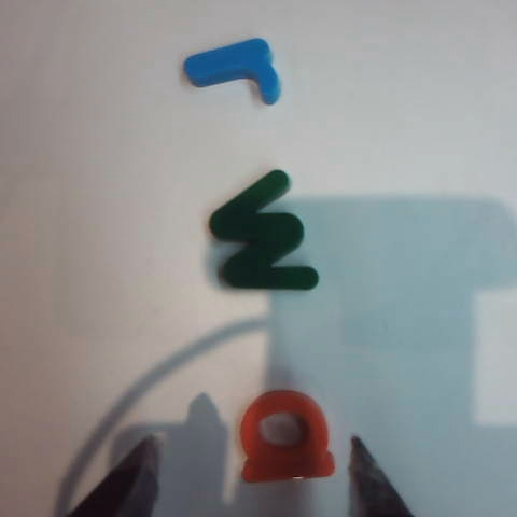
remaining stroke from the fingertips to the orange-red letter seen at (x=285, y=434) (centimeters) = 2.3
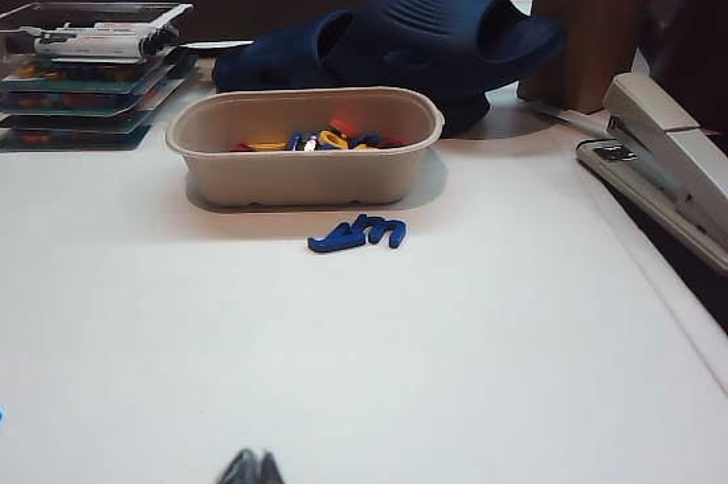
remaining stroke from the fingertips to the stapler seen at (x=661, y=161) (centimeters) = 29.0
